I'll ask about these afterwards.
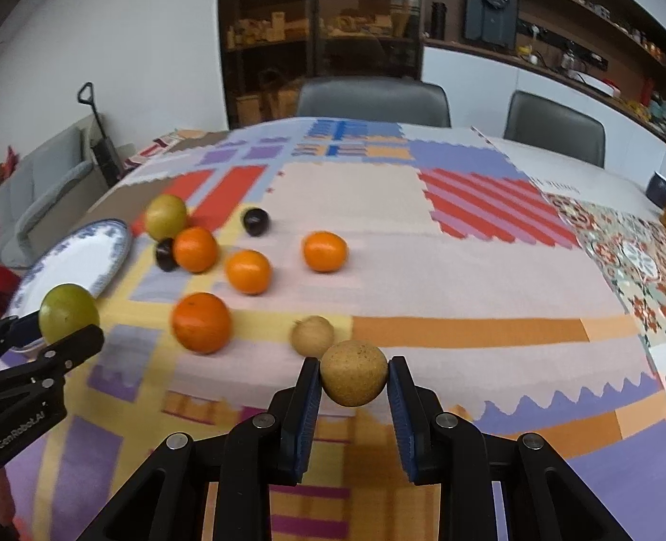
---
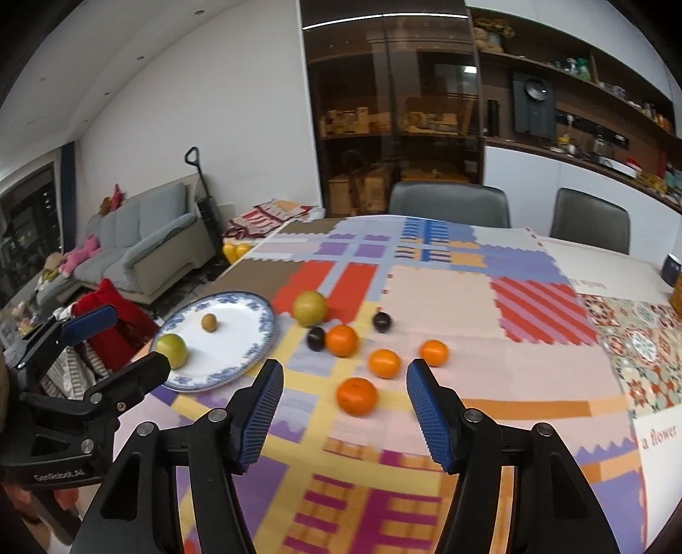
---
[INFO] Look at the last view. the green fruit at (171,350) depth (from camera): 28.9 centimetres
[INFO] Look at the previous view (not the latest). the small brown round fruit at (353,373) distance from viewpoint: 9.8 centimetres
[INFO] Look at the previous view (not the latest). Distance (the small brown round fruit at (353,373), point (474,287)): 15.6 centimetres
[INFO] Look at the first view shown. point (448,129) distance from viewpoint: 58.0 centimetres
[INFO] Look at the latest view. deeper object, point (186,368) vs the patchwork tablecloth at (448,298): the patchwork tablecloth at (448,298)
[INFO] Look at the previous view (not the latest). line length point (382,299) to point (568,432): 16.1 centimetres
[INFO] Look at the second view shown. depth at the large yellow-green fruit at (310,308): 34.8 centimetres
